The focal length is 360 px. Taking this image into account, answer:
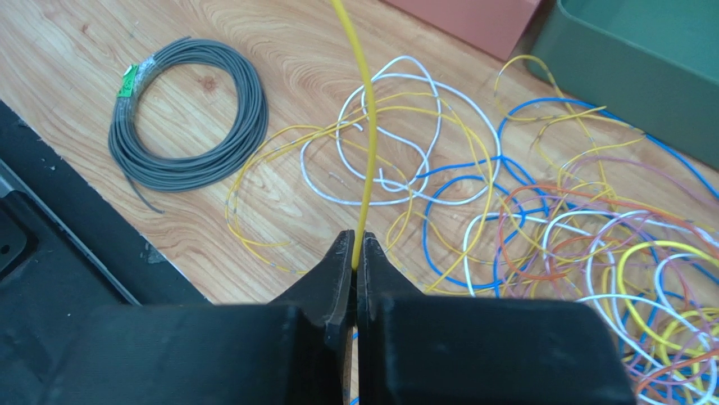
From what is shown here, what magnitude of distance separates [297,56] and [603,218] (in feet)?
0.815

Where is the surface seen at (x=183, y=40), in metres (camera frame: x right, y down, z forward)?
(-0.136, -0.127, 0.284)

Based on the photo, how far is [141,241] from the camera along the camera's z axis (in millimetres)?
260

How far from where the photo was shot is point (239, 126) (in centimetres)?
26.0

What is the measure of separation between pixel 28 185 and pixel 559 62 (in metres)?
0.398

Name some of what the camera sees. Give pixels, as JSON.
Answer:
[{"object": "yellow cable", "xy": [372, 127]}]

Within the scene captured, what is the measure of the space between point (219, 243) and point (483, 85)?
0.727ft

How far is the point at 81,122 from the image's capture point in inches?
11.09

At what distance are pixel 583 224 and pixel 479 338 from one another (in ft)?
0.808

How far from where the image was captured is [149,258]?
10.13 inches

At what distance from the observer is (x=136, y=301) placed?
250 mm

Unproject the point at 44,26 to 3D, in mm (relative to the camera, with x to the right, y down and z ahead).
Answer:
(-269, -152, 312)

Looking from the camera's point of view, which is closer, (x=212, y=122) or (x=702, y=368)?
(x=702, y=368)

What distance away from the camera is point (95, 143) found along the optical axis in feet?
0.904

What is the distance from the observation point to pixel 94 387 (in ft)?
0.098

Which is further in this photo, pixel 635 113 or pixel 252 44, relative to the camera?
pixel 252 44

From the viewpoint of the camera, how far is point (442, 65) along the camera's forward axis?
0.903 feet
